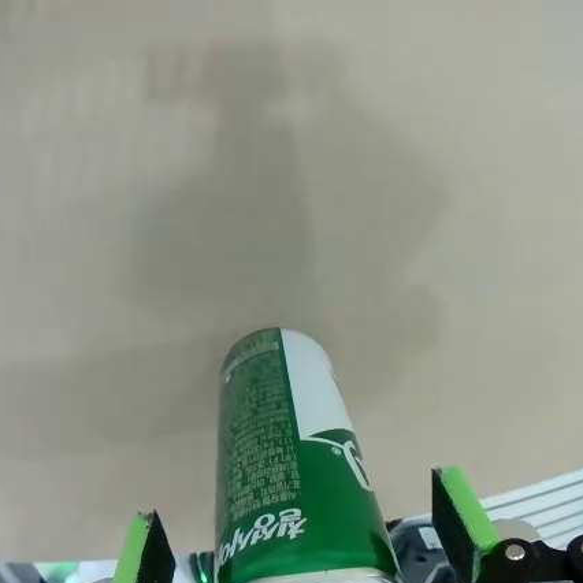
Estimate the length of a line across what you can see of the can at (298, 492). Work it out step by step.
True size ≈ 4.5 cm
Opposite edges: (216, 492), (372, 492)
Apparent size = 372 − 216 = 156 px
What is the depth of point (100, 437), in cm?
23.1
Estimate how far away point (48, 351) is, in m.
0.21
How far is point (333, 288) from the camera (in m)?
0.21
